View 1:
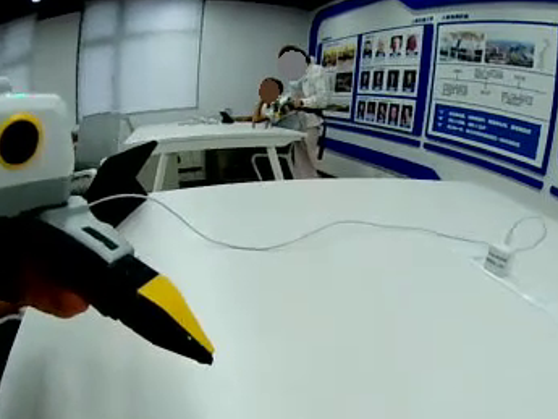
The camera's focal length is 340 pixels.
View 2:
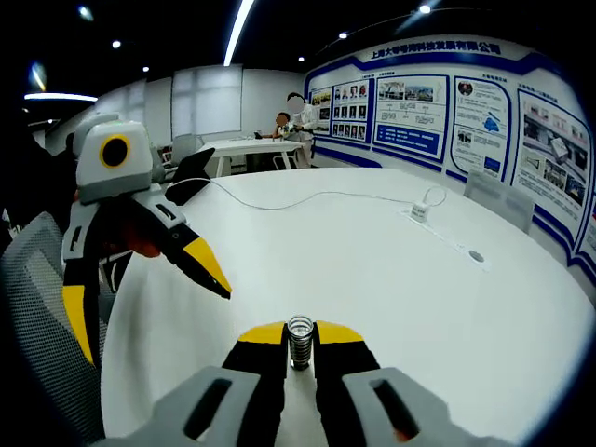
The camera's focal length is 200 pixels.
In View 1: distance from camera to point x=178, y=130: 2.54 m
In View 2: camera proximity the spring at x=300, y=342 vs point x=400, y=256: the spring at x=300, y=342
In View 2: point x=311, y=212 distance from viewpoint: 0.41 m
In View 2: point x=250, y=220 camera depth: 0.37 m
